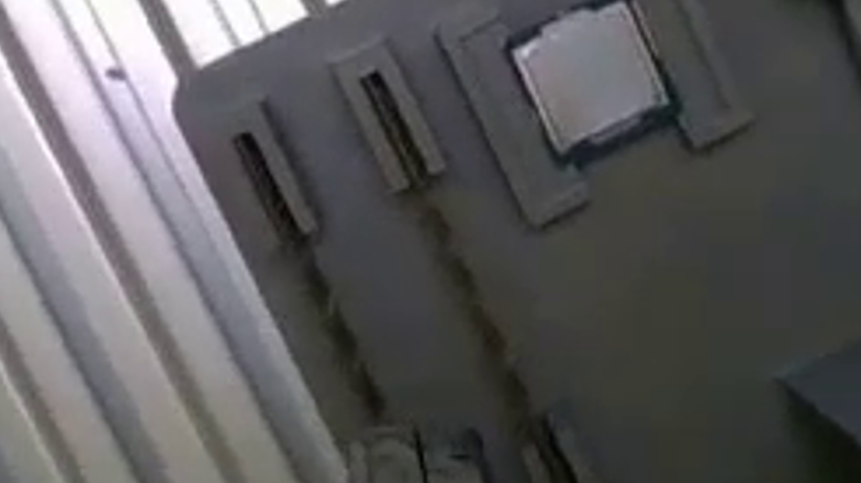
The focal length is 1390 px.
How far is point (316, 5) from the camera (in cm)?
37.4
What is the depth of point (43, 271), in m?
0.38
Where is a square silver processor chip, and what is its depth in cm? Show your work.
Location: (589, 75)
Edge pixels: (564, 15), (619, 136)
Apparent size = √((619 − 564)² + (136 − 15)²) = 133 px
Real size ≈ 3.5 cm
Distance = focal length × real size / apparent size = 1390 × 3.5 / 133 = 36.6 cm
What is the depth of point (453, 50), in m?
0.36
